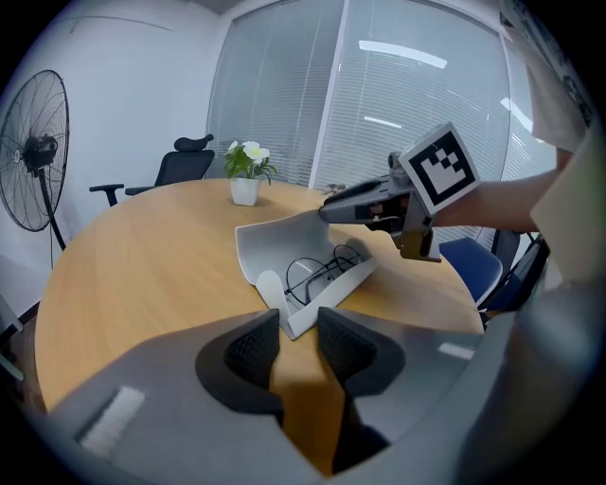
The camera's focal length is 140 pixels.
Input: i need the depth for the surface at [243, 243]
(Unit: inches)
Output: 5.8
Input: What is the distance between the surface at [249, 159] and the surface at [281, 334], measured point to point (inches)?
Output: 12.2
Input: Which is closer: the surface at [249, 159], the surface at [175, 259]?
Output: surface at [175, 259]
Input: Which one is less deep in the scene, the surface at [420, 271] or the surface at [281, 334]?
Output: surface at [281, 334]
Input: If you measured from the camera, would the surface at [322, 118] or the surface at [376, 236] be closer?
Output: surface at [376, 236]
